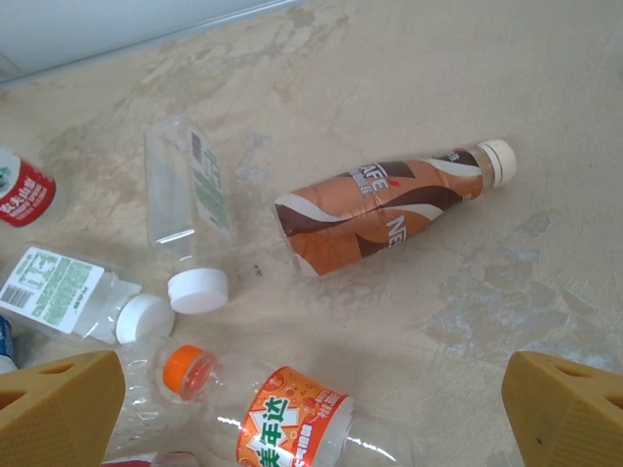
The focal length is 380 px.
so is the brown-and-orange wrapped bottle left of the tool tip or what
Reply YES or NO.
NO.
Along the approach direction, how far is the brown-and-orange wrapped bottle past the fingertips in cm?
Approx. 14.9 cm.
